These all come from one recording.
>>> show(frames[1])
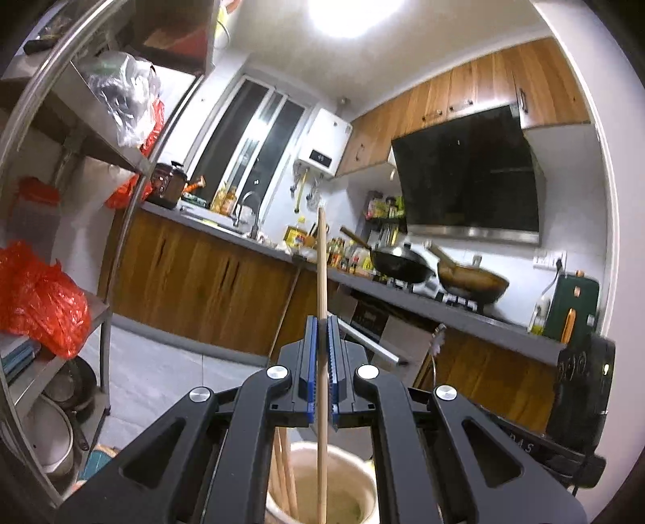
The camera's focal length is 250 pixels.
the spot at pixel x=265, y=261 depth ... 147 cm
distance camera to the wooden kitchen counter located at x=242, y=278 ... 142 cm
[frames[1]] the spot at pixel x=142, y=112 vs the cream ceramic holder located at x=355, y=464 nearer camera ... The cream ceramic holder located at x=355, y=464
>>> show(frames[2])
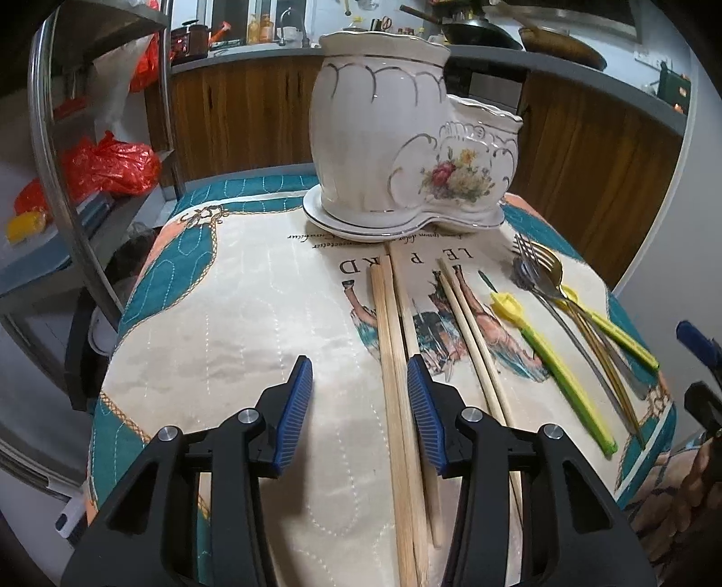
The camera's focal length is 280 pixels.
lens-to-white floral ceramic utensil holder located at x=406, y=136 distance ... 14 cm
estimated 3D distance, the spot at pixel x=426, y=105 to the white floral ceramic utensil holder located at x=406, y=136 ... 2 cm
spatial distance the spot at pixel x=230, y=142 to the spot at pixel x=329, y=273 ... 147 cm
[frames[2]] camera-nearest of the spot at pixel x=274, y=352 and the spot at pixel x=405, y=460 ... The spot at pixel x=405, y=460
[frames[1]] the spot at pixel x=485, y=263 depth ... 105 cm
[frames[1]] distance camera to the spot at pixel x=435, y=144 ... 112 cm
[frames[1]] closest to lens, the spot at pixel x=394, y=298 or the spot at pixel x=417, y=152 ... The spot at pixel x=394, y=298
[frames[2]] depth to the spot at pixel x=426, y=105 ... 13 cm
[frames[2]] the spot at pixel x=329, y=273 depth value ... 18 cm
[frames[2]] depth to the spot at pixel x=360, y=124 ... 13 cm
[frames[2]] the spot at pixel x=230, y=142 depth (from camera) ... 121 cm
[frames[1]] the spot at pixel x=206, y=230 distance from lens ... 128 cm
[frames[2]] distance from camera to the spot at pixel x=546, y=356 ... 14 cm
